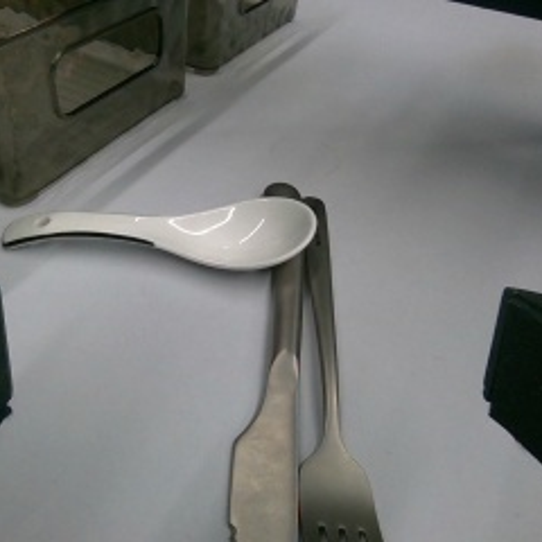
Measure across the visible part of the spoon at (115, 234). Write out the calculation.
Real span ≈ 13.5 cm
Edge pixels: (3, 234), (312, 234)
Span in the image = 312 − 3 = 309 px
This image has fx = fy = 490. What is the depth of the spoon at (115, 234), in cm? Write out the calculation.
Depth = focal length × real span ÷ span in the image = 490 × 13.5 ÷ 309 = 21.4 cm
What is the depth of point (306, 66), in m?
0.361
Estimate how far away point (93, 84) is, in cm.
32.0
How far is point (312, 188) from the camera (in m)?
0.258
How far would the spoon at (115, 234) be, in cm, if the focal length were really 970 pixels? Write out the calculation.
Depth = focal length × real span ÷ span in the image = 970 × 13.5 ÷ 309 = 42.4 cm
